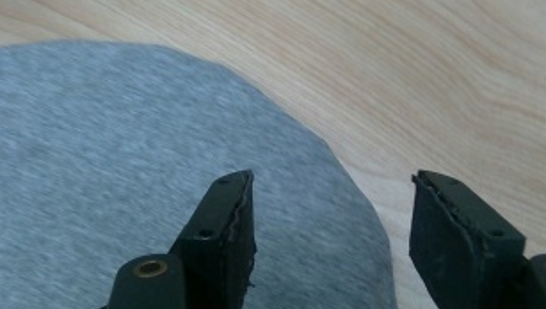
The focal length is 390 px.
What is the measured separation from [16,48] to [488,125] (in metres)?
0.183

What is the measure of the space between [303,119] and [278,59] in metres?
0.027

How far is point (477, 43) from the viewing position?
0.152 metres

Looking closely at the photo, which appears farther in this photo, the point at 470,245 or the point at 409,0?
the point at 409,0

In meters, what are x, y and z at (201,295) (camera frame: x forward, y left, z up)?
(0.073, 0.013, -0.027)

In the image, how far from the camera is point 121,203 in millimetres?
138

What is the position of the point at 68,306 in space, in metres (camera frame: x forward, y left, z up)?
(0.130, 0.067, -0.050)

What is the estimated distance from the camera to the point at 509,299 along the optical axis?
6.6cm

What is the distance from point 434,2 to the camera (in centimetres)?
15.9

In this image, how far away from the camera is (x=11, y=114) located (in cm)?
15.0

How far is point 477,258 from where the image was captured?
6.6 centimetres

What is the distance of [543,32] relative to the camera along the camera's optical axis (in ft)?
0.499

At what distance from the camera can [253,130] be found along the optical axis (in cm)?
14.0

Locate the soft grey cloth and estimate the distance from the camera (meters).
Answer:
(84,194), 0.139 meters

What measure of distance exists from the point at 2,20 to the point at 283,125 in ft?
0.410

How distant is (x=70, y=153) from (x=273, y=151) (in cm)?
7.3

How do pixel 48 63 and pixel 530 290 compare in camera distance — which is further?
pixel 48 63

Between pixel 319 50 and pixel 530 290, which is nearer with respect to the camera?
pixel 530 290
